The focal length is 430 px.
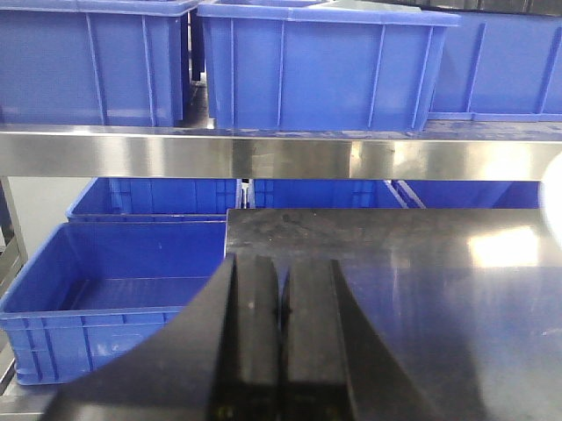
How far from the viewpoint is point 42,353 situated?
0.771 meters

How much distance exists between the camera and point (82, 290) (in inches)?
41.64

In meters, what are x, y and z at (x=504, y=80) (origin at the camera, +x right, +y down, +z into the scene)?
(0.384, -0.182, 0.718)

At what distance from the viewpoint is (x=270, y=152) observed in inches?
22.33

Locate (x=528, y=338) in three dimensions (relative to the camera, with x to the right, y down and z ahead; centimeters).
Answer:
(22.3, 12.8, 37.7)

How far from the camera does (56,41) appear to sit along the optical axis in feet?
1.759

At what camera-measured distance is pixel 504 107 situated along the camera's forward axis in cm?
73.4

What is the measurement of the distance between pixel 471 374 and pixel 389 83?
1.330ft

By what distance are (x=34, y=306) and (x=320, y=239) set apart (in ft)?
2.141

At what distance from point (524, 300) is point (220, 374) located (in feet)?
1.454

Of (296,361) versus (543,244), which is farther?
(543,244)

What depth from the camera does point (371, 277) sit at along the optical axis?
47.1cm

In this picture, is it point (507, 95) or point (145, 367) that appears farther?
point (507, 95)

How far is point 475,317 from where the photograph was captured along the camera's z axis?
1.329ft

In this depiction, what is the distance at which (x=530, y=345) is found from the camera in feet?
1.216

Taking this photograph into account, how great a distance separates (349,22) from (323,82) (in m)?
0.093
